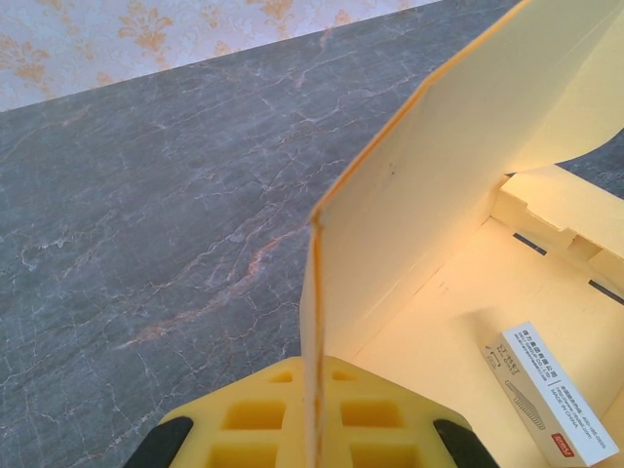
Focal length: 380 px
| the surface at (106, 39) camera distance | 0.41 m |
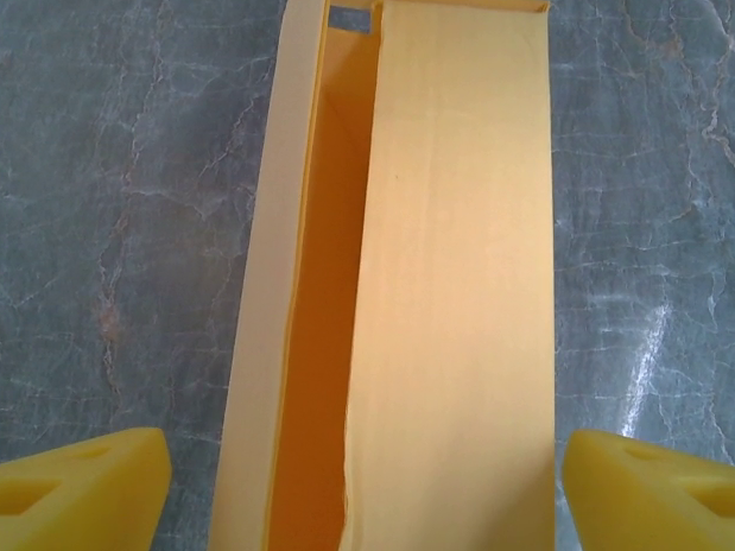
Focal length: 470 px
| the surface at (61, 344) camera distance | 0.20 m |
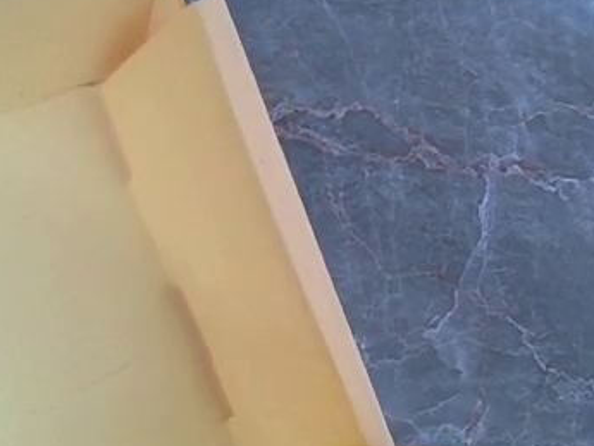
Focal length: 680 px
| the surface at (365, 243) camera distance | 0.14 m |
